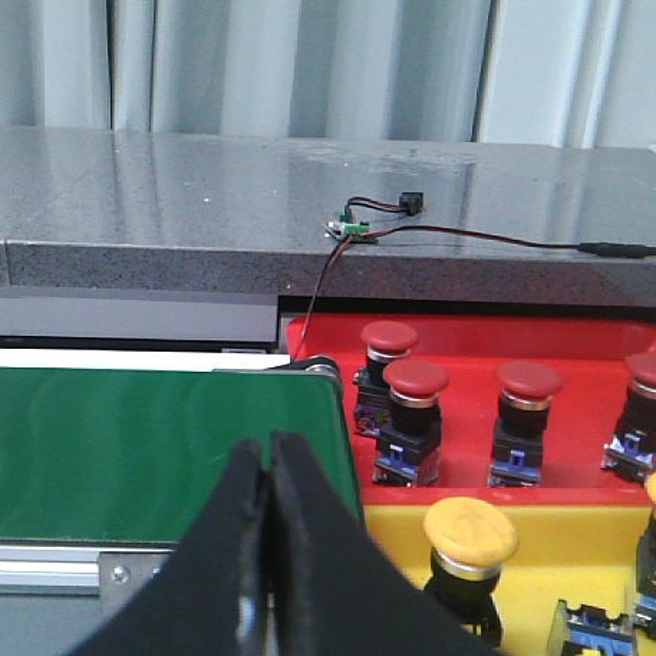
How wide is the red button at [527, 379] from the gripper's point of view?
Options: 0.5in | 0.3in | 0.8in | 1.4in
1.4in
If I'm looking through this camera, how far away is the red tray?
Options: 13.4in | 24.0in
24.0in
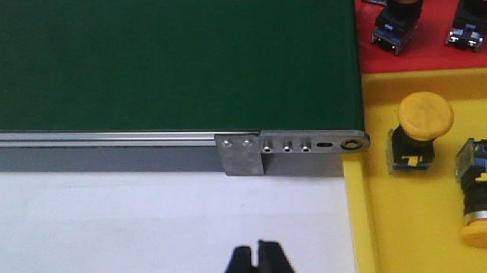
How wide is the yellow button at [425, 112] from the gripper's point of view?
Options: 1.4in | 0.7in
1.4in
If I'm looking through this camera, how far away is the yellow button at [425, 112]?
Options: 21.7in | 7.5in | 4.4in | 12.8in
12.8in
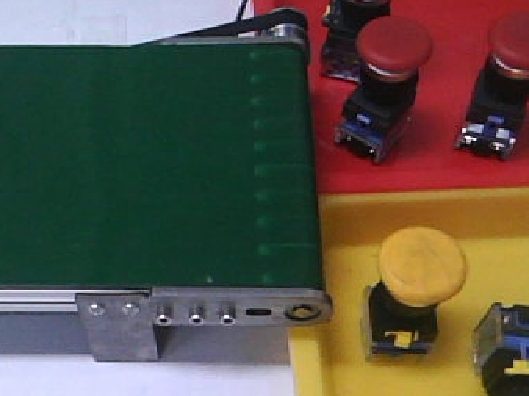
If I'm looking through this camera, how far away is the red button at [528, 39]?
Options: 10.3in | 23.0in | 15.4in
15.4in
